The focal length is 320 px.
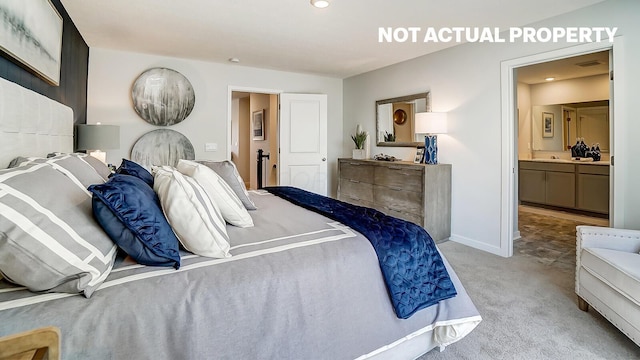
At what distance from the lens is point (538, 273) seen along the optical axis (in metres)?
2.95

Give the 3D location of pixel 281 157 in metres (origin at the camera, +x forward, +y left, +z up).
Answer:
(5.21, 0.62, 0.36)

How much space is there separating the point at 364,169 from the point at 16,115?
3746 millimetres

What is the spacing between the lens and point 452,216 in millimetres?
3992

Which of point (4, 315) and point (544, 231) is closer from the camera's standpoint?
point (4, 315)

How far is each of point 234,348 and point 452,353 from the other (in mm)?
1251

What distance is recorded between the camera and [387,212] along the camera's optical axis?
4.25 meters

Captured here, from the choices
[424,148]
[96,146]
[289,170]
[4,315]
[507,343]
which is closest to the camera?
[4,315]

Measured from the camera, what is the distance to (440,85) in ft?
13.4

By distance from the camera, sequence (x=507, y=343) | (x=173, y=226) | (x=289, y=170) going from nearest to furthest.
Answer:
(x=173, y=226) → (x=507, y=343) → (x=289, y=170)

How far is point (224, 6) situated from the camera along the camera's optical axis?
2781mm

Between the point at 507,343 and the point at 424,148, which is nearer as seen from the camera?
the point at 507,343

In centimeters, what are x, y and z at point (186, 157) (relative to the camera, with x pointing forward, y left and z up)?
(449, 185, 31)

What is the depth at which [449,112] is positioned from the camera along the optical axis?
3986mm

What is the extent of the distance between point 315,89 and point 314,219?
407 cm

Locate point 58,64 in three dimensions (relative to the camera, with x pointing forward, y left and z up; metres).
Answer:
(2.55, 2.07, 0.91)

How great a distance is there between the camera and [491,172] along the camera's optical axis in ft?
11.6

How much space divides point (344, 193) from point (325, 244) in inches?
144

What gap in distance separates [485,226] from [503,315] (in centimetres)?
161

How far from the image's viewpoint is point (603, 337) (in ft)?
6.32

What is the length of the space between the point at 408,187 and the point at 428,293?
8.04ft

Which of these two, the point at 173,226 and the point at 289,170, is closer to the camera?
the point at 173,226

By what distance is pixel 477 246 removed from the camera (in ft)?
12.1
